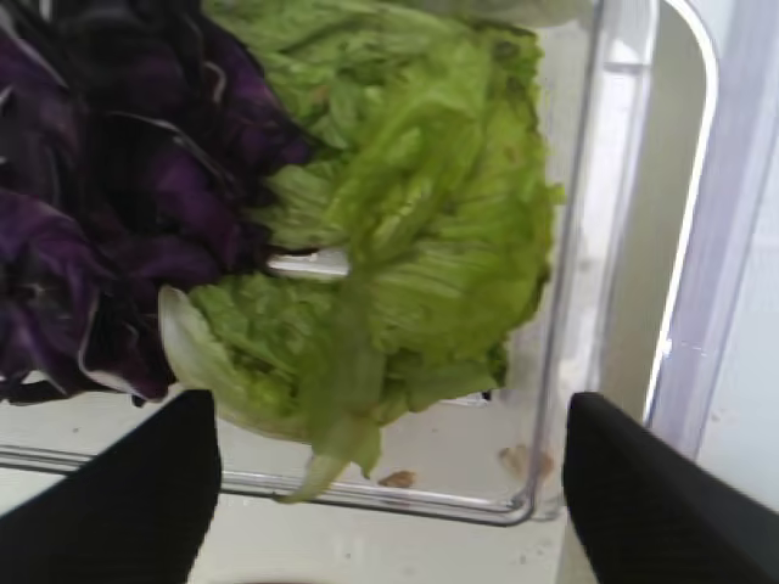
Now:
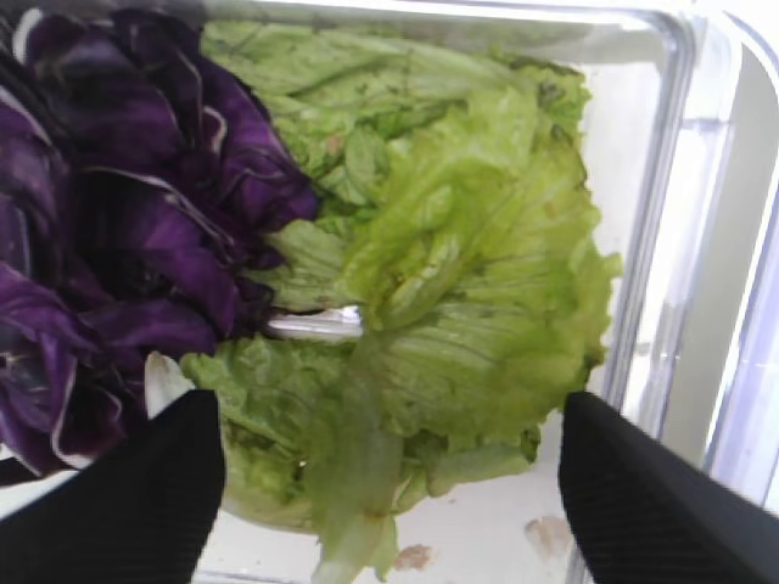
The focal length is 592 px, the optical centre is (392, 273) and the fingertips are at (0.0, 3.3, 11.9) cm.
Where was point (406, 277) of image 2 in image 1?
[387, 216]
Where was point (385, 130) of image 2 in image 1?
[363, 81]
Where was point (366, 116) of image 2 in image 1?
[346, 67]
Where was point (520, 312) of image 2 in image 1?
[485, 247]
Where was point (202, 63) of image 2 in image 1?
[203, 23]
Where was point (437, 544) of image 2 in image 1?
[421, 469]
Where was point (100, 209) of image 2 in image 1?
[117, 150]
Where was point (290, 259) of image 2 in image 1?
[284, 200]
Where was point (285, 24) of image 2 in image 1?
out of view
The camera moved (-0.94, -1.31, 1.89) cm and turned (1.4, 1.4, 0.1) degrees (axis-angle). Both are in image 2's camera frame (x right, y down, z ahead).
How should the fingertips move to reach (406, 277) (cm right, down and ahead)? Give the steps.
Same point in image 1: (387, 216)
Lens distortion: small
Without the rotation = (387, 216) rotated by (-1.4, -1.4, -0.1) degrees = (372, 231)
Disparity in y = 231 - 277 = -46 px
Pixels from centre = 231 - 273 = -42 px
Depth = (focal length × move down - pixels from centre × move ahead) / disparity = (592 × (-1.31) - (-42) × 1.89) / (-46) = (-775.52 - (-79.38)) / (-46) = -696.14 / (-46) = 15.1 cm
Right of the camera = (x - centre x) × depth / focal length = (406 - 392) × 15.1 / 592 = 0.4 cm
Down from the camera = (y - centre y) × depth / focal length = (277 - 273) × 15.1 / 592 = 0.1 cm
From the fingertips = (right, down, depth) - fingertips = (0.4, 0.1, 15.1) - (0.0, 3.3, 11.9) = (0.4, -3.2, 3.2) cm
Between the fingers? no
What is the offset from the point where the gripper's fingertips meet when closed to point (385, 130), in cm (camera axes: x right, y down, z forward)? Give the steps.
Same point in image 1: (363, 81)
Lens distortion: small
Without the rotation = (363, 81) rotated by (-1.4, -1.4, -0.1) degrees = (348, 97)
Disparity in x = 348 - 385 = -37 px
Pixels from centre = 348 - 392 = -44 px
Depth = (focal length × move right - pixels from centre × move ahead) / disparity = (592 × (-0.94) - (-44) × 1.89) / (-37) = (-556.48 - (-83.16)) / (-37) = -473.32 / (-37) = 12.8 cm
Right of the camera = (x - centre x) × depth / focal length = (385 - 392) × 12.8 / 592 = -0.2 cm
Down from the camera = (y - centre y) × depth / focal length = (130 - 273) × 12.8 / 592 = -3.1 cm
From the fingertips = (right, down, depth) - fingertips = (-0.2, -3.1, 12.8) - (0.0, 3.3, 11.9) = (-0.2, -6.4, 0.9) cm
Between the fingers? no
